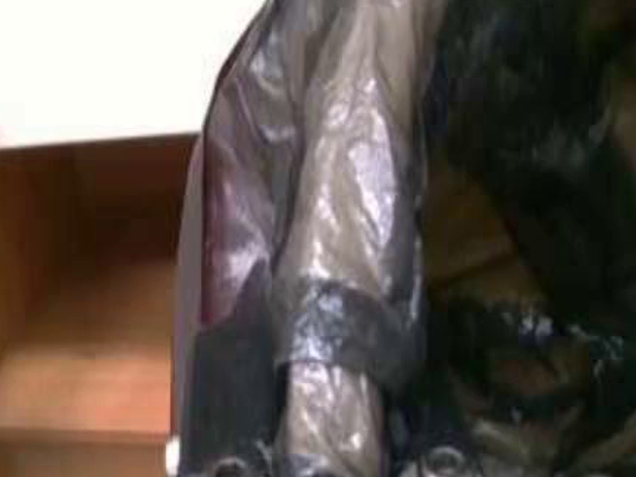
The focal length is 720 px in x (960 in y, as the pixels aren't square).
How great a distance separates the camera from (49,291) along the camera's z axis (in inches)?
27.42

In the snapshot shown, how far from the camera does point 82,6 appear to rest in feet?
1.344

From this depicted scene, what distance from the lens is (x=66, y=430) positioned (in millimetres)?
581

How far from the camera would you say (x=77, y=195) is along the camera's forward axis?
2.492 ft

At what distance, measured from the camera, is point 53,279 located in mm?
709

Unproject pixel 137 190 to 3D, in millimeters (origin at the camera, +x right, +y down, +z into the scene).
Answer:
(-204, -41, 792)

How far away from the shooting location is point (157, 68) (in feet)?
1.387

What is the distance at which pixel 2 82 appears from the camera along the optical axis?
1.429 feet

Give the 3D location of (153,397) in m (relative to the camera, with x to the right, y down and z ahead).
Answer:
(-0.142, 0.102, 0.603)

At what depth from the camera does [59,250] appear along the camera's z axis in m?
0.726

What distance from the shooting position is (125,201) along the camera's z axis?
793mm
